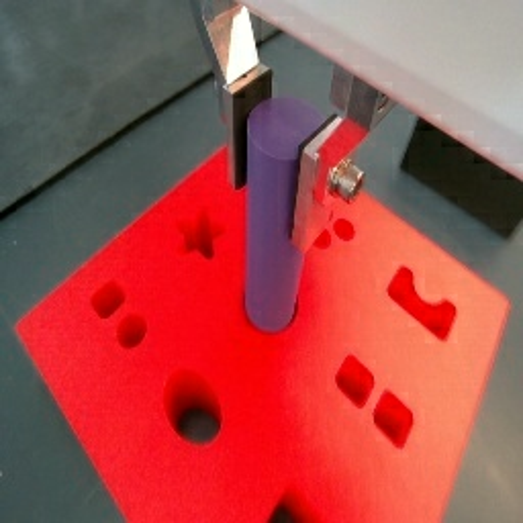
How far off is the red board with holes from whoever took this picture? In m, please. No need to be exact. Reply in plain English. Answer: 0.18 m from the camera.
